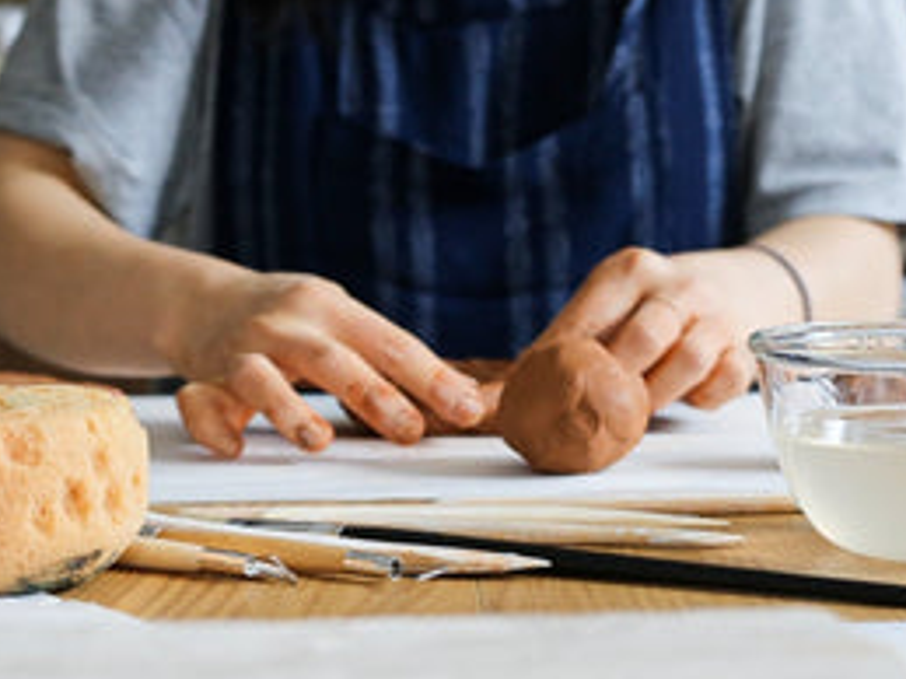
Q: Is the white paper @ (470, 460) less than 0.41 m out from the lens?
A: no
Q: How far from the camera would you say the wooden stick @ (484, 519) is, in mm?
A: roughly 839 mm
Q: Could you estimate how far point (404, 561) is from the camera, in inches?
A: roughly 31.5 in
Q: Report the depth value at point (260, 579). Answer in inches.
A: roughly 31.4 in
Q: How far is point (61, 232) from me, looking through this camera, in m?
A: roughly 1.323 m
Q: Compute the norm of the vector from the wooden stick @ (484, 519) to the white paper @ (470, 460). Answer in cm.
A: roughly 15.4 cm
